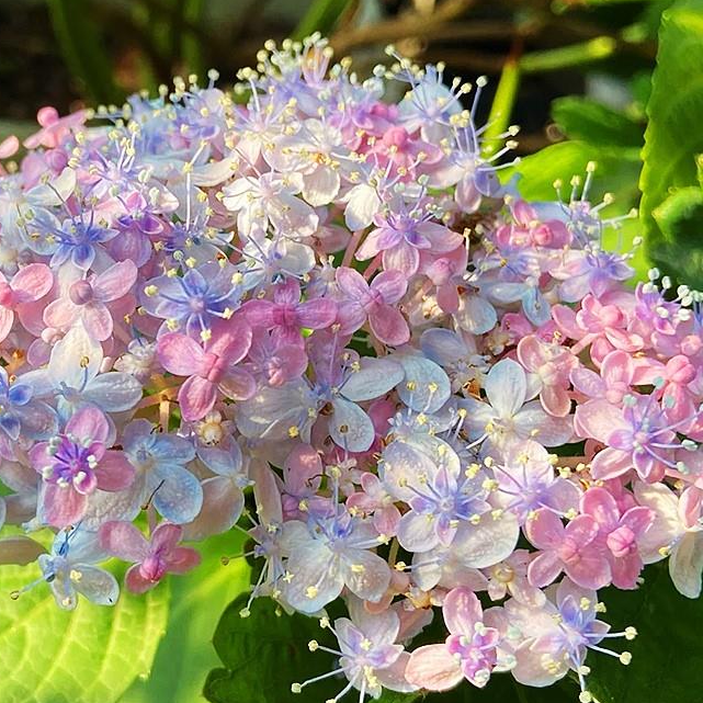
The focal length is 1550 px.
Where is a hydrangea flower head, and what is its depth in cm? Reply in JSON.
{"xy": [290, 372], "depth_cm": 20.6}
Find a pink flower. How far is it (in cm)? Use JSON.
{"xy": [631, 437], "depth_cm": 20.5}
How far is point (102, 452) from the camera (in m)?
0.200
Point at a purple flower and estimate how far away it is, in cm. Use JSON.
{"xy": [78, 466], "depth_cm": 19.9}
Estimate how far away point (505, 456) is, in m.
0.209
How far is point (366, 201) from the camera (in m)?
0.220
